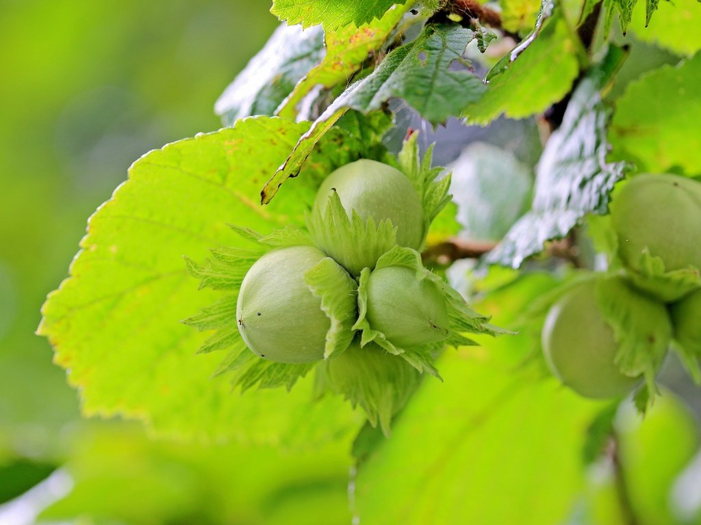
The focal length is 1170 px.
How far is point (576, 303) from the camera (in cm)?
19.9
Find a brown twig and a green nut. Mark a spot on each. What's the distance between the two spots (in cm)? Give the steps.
Brown twig: at (457, 251), depth ~ 22.5 cm
Green nut: at (584, 346), depth ~ 19.5 cm
Difference across the image ~ 2.5 cm
Depth difference = 22.5 - 19.5 = 3.0 cm
Distance = sqrt(difference across the image**2 + depth difference**2) = sqrt(2.5**2 + 3.0**2) = 3.9 cm
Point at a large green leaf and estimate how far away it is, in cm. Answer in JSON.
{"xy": [159, 290], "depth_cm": 20.6}
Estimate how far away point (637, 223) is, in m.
0.189
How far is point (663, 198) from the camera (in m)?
0.187
